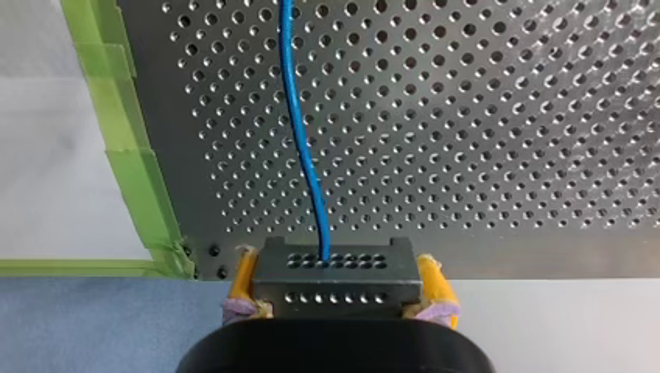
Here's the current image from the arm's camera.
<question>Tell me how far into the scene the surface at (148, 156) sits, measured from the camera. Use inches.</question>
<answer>16.0 in</answer>
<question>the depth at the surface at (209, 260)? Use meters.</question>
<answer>0.470 m</answer>
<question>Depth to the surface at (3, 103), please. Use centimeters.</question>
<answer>39.6 cm</answer>
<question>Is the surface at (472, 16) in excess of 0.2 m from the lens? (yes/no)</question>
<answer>Yes</answer>
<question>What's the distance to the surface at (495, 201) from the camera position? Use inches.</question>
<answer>15.8 in</answer>
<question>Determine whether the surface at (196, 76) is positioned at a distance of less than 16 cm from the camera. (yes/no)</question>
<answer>No</answer>
